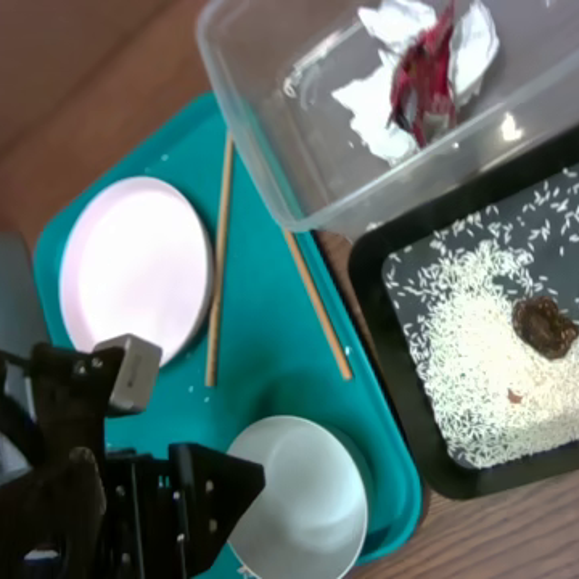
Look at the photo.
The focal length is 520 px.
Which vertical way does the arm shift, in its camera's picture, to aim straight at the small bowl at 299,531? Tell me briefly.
Camera frame says down.

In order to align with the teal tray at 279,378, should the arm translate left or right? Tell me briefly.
Looks like left.

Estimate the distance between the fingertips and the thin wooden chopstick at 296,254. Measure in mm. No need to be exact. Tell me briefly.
Looks like 340 mm.

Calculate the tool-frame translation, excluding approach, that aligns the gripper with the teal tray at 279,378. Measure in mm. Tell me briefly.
Shift 58 mm to the left and 174 mm down.

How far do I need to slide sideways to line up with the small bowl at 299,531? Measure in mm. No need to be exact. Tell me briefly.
From here, 39 mm to the left.

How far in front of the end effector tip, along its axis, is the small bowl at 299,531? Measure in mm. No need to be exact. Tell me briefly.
Still 217 mm.

